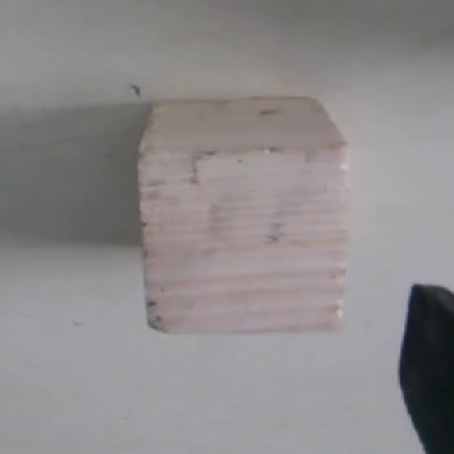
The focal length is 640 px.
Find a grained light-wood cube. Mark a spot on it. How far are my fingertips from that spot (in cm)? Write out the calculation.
Where the fingertips would meet: at (194, 329), depth ≈ 12.0 cm
Grained light-wood cube: at (244, 176), depth ≈ 14.9 cm
Forward = object depth - fingertip depth = 14.9 - 12.0 = 2.9 cm
Right of the fingertips ≈ 1.2 cm
Down from the fingertips ≈ -2.7 cm
Total distance = sqrt(forward^2 + right^2 + down^2) = sqrt(2.9^2 + 1.2^2 + (-2.7)^2) = 4.1 cm
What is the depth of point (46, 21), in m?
0.188
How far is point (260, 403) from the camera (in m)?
0.230
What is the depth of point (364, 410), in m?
0.229
